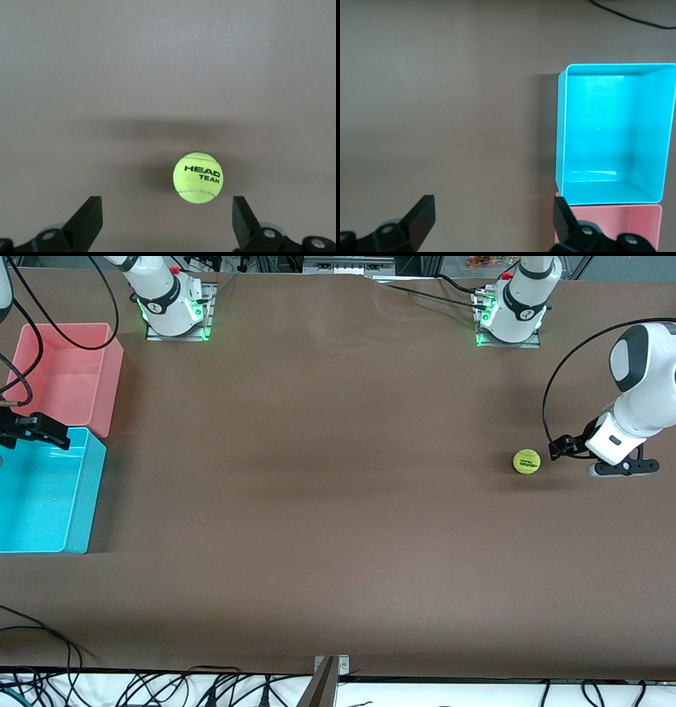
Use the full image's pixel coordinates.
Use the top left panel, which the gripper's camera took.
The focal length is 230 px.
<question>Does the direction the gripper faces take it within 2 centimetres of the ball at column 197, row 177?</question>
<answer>Nope.</answer>
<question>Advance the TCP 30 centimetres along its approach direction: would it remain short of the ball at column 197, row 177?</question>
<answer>Nope.</answer>
